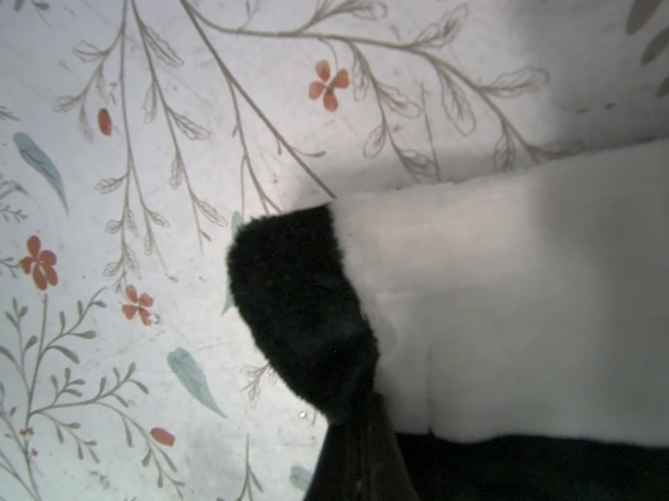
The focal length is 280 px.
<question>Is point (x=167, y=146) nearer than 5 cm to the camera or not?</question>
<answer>no</answer>
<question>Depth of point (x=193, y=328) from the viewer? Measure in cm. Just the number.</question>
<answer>11.0</answer>
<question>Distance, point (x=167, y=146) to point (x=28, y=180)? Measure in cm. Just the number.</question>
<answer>6.4</answer>
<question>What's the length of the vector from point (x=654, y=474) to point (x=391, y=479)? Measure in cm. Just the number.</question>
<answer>8.1</answer>
